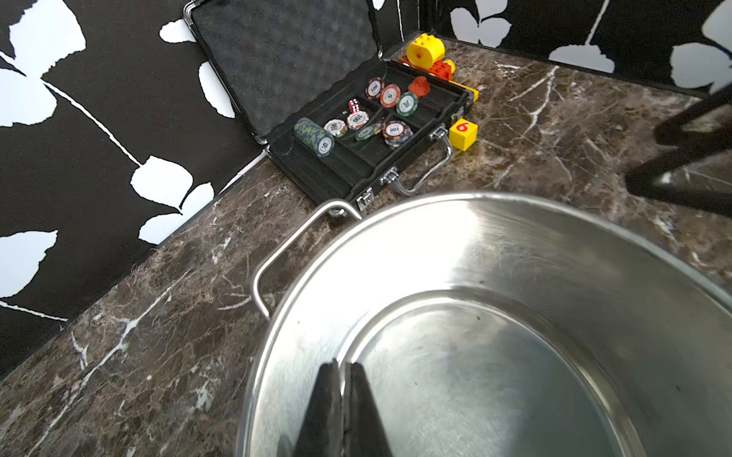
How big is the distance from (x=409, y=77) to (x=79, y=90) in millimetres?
477

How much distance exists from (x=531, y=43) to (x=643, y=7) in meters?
0.16

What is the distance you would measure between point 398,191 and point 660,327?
0.28 m

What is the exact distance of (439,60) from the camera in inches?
20.64

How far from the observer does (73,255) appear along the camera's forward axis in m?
0.40

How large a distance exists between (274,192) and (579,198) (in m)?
0.42

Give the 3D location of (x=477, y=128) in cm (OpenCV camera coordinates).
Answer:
(17.2, -14.7, 46.9)

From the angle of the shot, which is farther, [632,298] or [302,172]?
[302,172]

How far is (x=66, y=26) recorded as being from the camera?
28.8cm

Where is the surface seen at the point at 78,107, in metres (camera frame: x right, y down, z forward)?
(-0.352, -0.138, 0.327)

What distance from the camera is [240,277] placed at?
40.1 centimetres

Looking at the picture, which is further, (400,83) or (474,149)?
(400,83)

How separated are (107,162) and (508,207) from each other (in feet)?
1.59

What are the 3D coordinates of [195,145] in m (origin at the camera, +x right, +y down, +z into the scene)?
(-0.274, -0.125, 0.450)

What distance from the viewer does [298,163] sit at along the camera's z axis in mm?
474

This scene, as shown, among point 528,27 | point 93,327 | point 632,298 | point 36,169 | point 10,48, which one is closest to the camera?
point 632,298

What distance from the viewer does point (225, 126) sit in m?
0.47

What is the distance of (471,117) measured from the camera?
1.584 feet

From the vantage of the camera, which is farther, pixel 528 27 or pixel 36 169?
pixel 528 27

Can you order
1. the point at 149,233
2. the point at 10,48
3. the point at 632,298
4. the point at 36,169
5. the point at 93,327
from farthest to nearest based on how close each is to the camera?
1. the point at 149,233
2. the point at 93,327
3. the point at 36,169
4. the point at 10,48
5. the point at 632,298

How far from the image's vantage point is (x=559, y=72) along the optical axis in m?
0.50

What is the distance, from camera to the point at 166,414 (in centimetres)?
33.0

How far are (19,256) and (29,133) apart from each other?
6.34 inches
